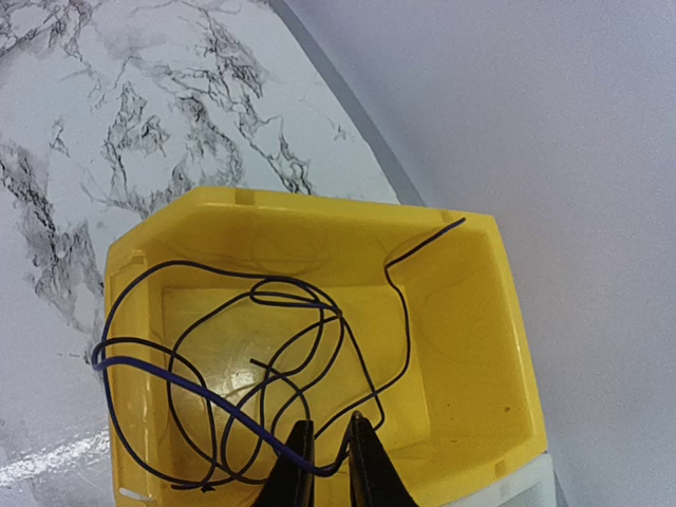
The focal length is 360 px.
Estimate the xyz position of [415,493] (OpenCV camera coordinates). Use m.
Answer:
(0.029, 0.082, 0.103)

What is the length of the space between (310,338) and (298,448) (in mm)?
113

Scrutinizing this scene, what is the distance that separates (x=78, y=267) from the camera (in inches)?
6.28

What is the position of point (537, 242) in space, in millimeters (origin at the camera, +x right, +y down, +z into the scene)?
(135, -6, 211)

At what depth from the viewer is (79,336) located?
0.147 meters

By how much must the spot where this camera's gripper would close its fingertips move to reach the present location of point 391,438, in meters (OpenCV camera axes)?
(0.033, 0.052, 0.088)

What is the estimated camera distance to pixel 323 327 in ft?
0.640

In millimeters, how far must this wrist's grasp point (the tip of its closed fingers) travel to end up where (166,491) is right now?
68

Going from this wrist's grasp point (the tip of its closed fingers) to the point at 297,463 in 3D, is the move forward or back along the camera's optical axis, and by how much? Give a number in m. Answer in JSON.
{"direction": "back", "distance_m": 0.023}

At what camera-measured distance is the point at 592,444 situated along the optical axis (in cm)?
19.7

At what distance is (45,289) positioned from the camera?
0.148 meters

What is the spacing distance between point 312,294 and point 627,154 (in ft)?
0.632

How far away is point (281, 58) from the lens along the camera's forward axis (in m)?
0.282

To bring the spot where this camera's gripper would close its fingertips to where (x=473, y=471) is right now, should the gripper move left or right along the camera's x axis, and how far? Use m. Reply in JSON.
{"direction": "right", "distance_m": 0.053}

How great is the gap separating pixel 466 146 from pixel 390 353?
14.9cm

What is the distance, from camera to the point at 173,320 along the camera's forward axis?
166 mm

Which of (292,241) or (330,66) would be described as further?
(330,66)

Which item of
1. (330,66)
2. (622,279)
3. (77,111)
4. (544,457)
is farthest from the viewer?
(330,66)

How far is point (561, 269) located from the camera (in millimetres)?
201

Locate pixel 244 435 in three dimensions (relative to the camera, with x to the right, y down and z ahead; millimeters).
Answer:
(-41, 89, 158)

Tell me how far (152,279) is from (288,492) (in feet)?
0.344

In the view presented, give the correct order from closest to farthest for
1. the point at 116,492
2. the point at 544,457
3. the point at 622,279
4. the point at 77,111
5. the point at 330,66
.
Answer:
the point at 116,492 < the point at 544,457 < the point at 622,279 < the point at 77,111 < the point at 330,66

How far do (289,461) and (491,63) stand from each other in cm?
23.6

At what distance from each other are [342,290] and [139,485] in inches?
5.72

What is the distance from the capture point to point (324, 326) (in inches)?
7.70

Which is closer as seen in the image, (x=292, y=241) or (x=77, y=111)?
(x=292, y=241)

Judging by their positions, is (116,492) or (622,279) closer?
(116,492)
